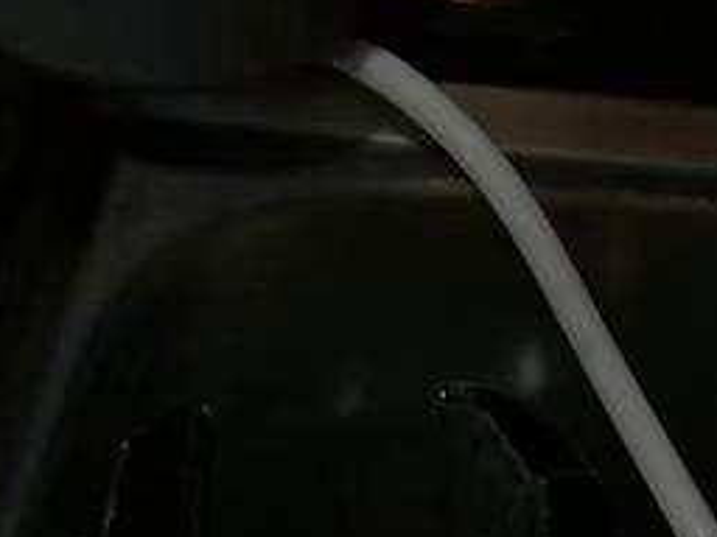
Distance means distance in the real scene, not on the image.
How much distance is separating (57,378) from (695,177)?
0.537 feet

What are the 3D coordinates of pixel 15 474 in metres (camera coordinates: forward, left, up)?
(0.208, 0.065, -0.039)

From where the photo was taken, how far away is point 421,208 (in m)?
0.28

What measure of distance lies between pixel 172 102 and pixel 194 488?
7.92 inches

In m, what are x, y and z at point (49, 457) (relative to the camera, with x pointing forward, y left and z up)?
(0.218, 0.061, -0.037)

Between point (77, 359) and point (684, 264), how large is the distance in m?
0.16

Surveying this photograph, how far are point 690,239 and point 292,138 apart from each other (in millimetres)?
104

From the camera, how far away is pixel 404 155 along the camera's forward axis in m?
0.28

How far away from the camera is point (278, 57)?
11.02 inches

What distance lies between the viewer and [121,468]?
0.295ft

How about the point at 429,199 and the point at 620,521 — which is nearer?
the point at 620,521

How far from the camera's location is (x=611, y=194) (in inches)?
11.43

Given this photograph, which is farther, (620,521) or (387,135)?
(387,135)

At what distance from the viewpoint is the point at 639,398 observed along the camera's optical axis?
0.21 meters

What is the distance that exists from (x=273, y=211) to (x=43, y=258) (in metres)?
0.06

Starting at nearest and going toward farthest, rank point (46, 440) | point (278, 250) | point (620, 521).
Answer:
point (620, 521), point (46, 440), point (278, 250)

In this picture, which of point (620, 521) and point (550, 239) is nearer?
point (620, 521)

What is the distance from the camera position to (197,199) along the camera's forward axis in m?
0.27

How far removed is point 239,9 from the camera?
26.7 centimetres

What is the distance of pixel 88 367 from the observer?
0.24 metres

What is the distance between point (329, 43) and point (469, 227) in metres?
0.06

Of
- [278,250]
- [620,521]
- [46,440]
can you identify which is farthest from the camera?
[278,250]

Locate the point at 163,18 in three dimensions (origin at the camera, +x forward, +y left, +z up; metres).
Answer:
(0.263, 0.046, 0.059)
